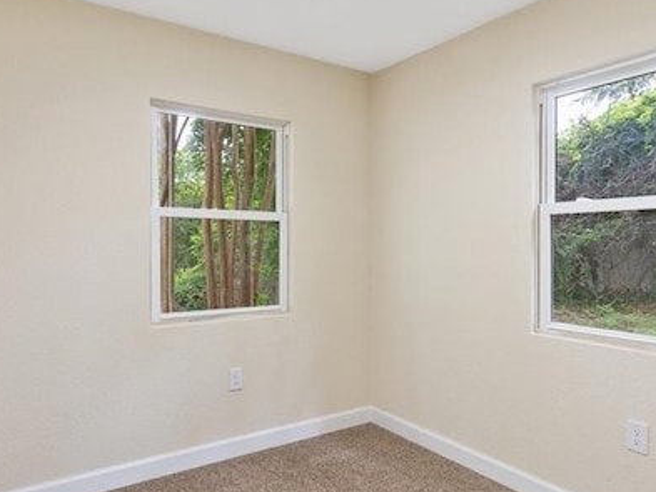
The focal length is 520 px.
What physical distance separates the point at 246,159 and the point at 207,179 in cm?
28

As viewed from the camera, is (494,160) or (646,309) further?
(494,160)

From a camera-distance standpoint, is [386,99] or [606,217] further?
[386,99]

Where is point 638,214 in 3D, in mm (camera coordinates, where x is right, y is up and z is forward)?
(1323, 139, 2237)

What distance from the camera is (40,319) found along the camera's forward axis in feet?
7.83

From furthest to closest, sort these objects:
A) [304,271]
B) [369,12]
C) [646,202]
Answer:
1. [304,271]
2. [369,12]
3. [646,202]

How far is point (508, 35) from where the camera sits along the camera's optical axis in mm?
2611

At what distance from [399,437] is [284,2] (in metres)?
2.57

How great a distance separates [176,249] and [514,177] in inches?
71.9

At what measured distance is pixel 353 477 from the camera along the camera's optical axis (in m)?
2.74

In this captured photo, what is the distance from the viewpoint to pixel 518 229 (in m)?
2.60

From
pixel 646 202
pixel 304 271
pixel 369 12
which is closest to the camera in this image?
pixel 646 202

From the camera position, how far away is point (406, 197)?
3.28m

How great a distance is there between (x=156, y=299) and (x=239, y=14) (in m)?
1.54

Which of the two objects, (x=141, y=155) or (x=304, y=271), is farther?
(x=304, y=271)

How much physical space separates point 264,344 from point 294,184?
984 mm

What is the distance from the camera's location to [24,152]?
2.33 meters

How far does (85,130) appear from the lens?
2484 millimetres

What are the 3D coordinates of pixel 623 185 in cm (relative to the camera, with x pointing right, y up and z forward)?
(129, 27, 228)

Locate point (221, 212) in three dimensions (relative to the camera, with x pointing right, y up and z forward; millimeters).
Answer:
(-619, 198, 3019)

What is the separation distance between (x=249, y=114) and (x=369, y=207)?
1.06 metres

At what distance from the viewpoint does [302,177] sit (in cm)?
326

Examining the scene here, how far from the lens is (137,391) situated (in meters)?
2.66
